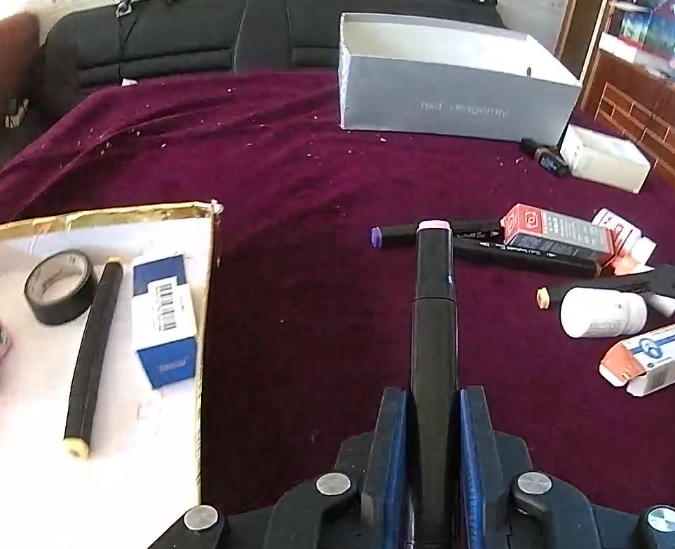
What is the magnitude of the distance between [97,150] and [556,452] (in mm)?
502

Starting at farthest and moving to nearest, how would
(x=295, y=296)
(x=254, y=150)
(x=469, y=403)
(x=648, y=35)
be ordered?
(x=648, y=35) > (x=254, y=150) > (x=295, y=296) > (x=469, y=403)

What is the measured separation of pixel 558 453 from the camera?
193 millimetres

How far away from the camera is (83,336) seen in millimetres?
228

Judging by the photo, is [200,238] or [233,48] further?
[233,48]

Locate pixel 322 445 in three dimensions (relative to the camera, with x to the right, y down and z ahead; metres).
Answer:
(-0.010, 0.084, 0.202)

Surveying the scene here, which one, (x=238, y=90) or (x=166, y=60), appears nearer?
(x=238, y=90)

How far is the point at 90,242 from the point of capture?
28.1 cm

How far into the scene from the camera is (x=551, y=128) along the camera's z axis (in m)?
0.481

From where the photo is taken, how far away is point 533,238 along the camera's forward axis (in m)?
0.299

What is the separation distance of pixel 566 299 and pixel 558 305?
25 millimetres

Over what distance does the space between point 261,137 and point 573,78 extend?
38.6 centimetres

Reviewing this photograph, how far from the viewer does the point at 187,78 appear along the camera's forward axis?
0.651 metres

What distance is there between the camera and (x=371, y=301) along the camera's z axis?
279mm

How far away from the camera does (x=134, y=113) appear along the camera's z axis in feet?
1.734

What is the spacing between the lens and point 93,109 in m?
0.553

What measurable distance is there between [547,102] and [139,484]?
1.780 ft

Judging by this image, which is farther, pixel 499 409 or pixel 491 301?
pixel 491 301

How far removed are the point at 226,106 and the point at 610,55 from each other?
1.280m

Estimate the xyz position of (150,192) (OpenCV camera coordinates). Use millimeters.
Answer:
(-180, -77, 377)

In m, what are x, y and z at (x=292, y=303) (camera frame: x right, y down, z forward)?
(-0.029, 0.019, 0.276)

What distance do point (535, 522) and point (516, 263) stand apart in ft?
0.882

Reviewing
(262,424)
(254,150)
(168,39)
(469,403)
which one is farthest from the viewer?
(168,39)
